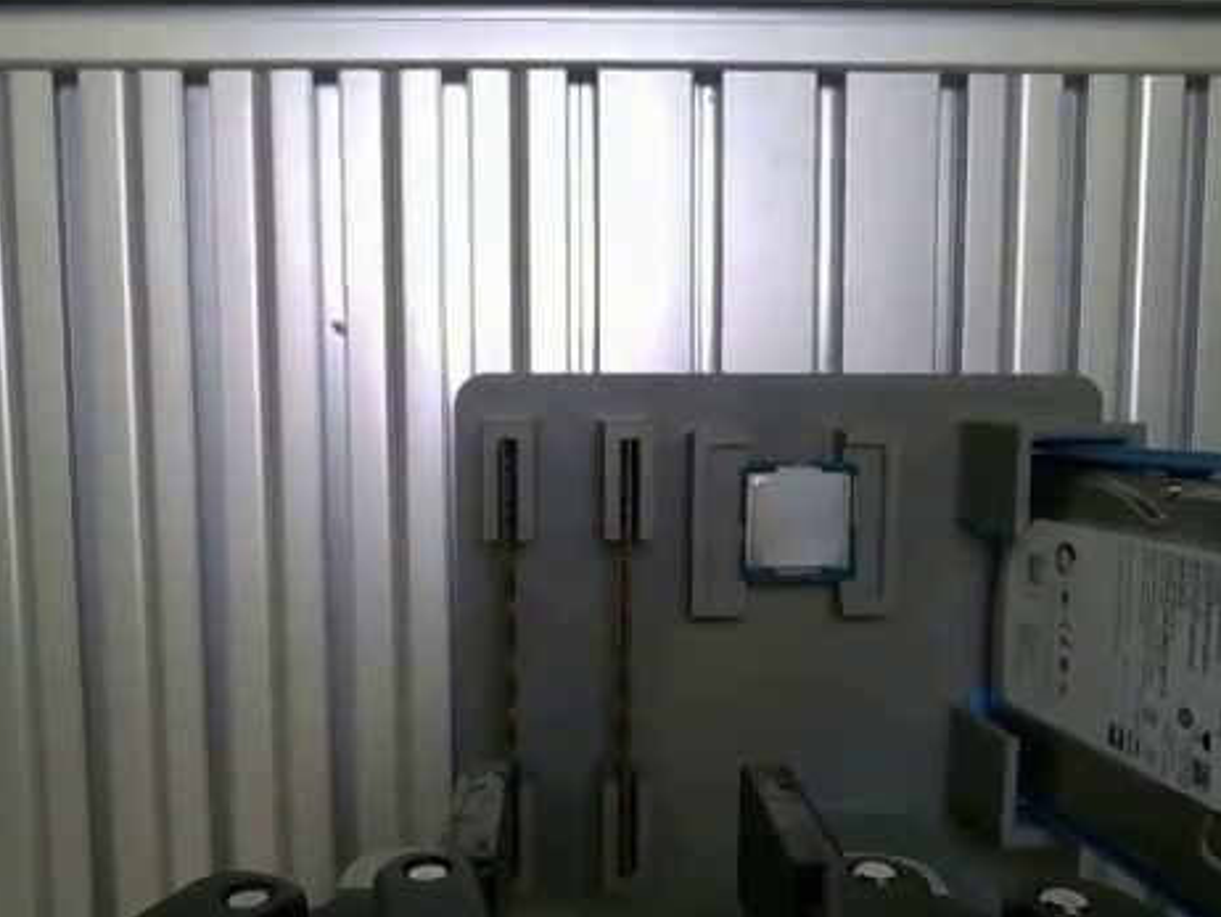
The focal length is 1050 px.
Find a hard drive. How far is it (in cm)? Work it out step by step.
Location: (1182, 685)
Edges: (1193, 479), (1193, 907)
Size in pixels = 907 − 479 = 428 px
Actual size ≈ 10.0 cm
Distance = focal length × actual size ÷ size in pixels = 1050 × 10.0 ÷ 428 = 24.5 cm
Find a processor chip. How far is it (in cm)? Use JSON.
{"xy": [799, 521], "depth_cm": 32.1}
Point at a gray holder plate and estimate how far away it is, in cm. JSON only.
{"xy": [891, 709], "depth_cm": 33.9}
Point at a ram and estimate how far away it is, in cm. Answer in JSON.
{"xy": [625, 659], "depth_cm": 33.0}
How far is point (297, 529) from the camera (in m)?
0.334
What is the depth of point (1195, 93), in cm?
33.5
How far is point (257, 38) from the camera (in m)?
0.319
